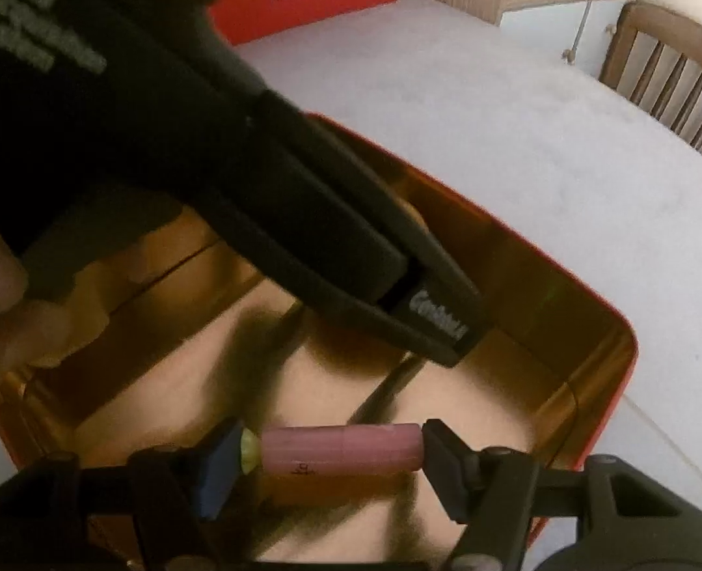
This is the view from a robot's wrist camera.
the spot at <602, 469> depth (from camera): 7.9 cm.
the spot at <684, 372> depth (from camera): 21.9 cm.
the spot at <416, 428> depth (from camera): 14.6 cm.
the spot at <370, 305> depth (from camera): 8.0 cm.
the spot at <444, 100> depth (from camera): 35.0 cm.
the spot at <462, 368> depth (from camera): 20.8 cm.
